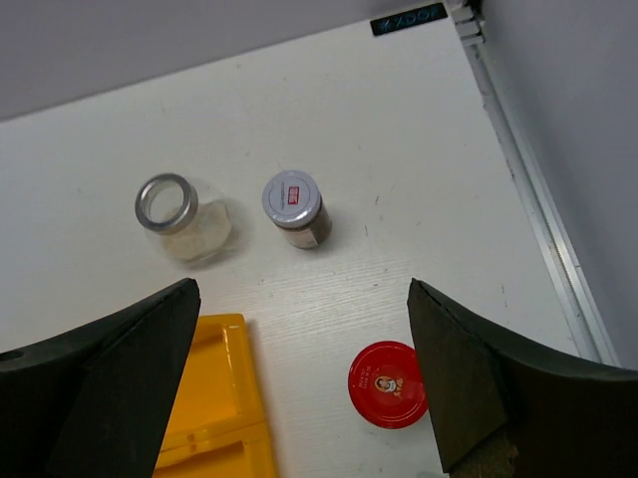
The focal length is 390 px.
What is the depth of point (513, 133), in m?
0.509
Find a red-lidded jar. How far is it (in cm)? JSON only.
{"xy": [386, 388], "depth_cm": 30.3}
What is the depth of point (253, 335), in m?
0.472
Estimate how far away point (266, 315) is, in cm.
47.7
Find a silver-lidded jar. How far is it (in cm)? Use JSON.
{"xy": [293, 204], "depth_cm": 40.9}
